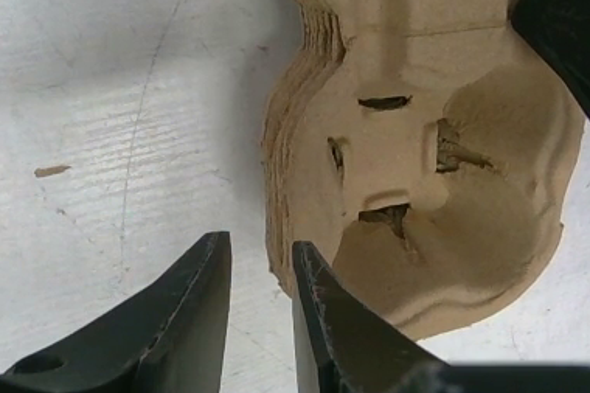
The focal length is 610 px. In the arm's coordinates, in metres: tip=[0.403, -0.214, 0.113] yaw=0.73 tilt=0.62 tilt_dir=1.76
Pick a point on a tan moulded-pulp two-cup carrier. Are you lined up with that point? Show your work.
Tan moulded-pulp two-cup carrier: pixel (423, 135)
Where the gripper would land if lowered straight down: (183, 139)
Gap right in the image ≈ 0.083 m
Gap up in the image ≈ 0.003 m
Image right, in the arm's axes = (cos(yaw), sin(yaw)) = (cos(0.73), sin(0.73)) = (0.745, 0.667)
Image up, in the arm's axes = (-sin(yaw), cos(yaw)) = (-0.667, 0.745)
Move = gap right * image right + gap up * image up = 0.083 * (0.745, 0.667) + 0.003 * (-0.667, 0.745) = (0.060, 0.058) m
Target = tip + move = (0.403, -0.214) + (0.060, 0.058) = (0.463, -0.156) m
Length of the move = sqrt(0.060^2 + 0.058^2) = 0.083 m
Lined up (within 0.02 m)? 0.083 >= 0.02, so no
